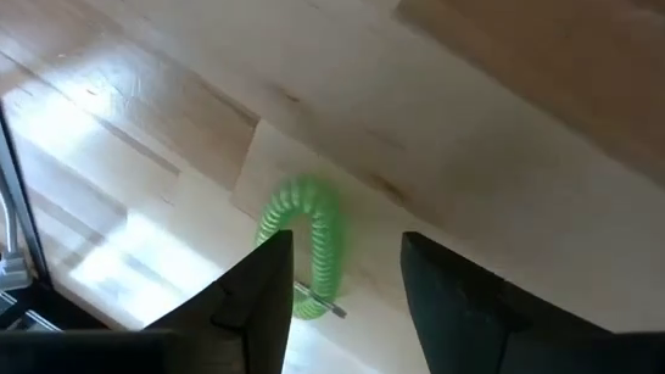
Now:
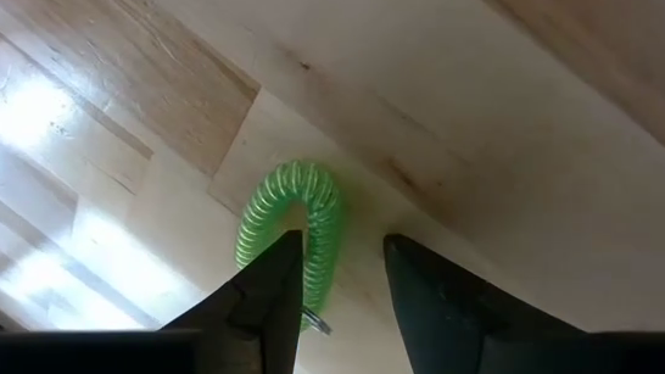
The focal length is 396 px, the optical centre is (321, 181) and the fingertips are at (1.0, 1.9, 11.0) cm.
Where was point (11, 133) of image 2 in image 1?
[67, 159]
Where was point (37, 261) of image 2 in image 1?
[102, 258]
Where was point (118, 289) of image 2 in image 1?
[168, 279]
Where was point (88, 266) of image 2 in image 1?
[143, 261]
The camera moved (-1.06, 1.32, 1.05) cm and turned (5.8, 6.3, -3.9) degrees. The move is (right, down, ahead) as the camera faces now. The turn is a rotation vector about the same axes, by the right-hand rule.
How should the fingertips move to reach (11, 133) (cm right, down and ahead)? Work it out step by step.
Match in image 1: (67, 159)
Lens distortion: small
Without the rotation = (67, 159) rotated by (-5.8, -6.3, 3.9) degrees = (2, 179)
Parallax in y = 179 - 133 = 46 px
Pixels from centre = 179 - 181 = -2 px
Depth = (focal length · move down - pixels from centre · move ahead) / parallax = (396 · 1.32 - (-2) · 1.05) / 46 = (522.72 - (-2.1)) / 46 = 524.82 / 46 = 11.4 cm
Right of the camera ≈ -9.1 cm
Down from the camera ≈ -1.4 cm
Offset = (right, down, depth) - fingertips = (-9.1, -1.4, 11.4) - (1.0, 1.9, 11.0) = (-10.1, -3.3, 0.4) cm
Between the fingers? no
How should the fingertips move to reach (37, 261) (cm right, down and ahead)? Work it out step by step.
Match in image 1: (102, 258)
Lens distortion: small
Without the rotation = (102, 258) rotated by (-5.8, -6.3, 3.9) degrees = (28, 290)
Parallax in y = 290 - 261 = 29 px
Pixels from centre = 290 - 181 = 109 px
Depth = (focal length · move down - pixels from centre · move ahead) / parallax = (396 · 1.32 - 109 · 1.05) / 29 = (522.72 - 114.45) / 29 = 408.27 / 29 = 14.1 cm
Right of the camera ≈ -10.3 cm
Down from the camera ≈ 2.9 cm
Offset = (right, down, depth) - fingertips = (-10.3, 2.9, 14.1) - (1.0, 1.9, 11.0) = (-11.3, 1.0, 3.1) cm
Between the fingers? no
